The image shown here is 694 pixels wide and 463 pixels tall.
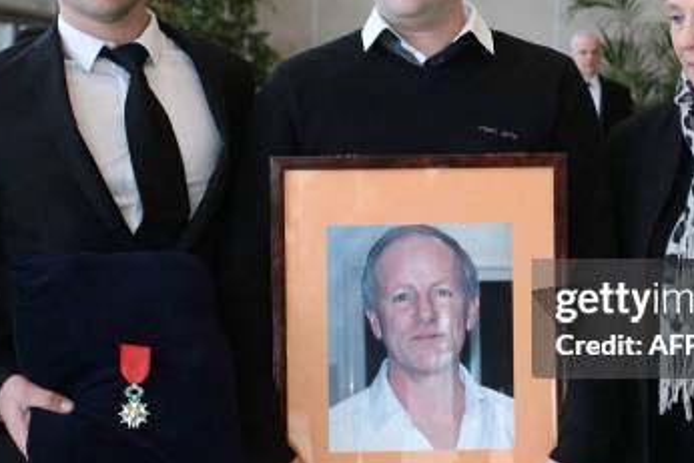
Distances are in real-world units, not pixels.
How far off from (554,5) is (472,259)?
1112 cm

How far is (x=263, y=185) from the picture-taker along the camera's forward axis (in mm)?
2055

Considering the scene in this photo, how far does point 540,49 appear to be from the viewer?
2.13 meters

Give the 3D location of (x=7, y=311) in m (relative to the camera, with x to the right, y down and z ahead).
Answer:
(-0.58, 0.14, 2.16)

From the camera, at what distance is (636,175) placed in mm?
2147

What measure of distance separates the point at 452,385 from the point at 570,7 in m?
11.1

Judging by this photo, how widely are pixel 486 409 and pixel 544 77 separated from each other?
57cm

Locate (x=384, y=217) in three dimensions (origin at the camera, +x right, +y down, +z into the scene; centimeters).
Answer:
(6, -2, 199)

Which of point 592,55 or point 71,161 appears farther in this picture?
point 592,55

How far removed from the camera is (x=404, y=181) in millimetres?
1985

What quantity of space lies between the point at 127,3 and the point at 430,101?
1.76 feet

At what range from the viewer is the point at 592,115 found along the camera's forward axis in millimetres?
2128

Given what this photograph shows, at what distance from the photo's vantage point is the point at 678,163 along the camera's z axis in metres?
2.10

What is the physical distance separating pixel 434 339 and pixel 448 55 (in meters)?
0.48

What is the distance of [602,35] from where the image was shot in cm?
1238

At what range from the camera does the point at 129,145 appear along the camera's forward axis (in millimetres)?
2076

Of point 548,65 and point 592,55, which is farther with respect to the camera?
point 592,55

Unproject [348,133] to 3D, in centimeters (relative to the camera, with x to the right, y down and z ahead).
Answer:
(0, -16, 206)

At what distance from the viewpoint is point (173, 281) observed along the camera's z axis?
1924 mm

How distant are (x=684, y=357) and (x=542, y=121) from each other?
18.0 inches

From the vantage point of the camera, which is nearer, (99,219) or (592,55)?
(99,219)
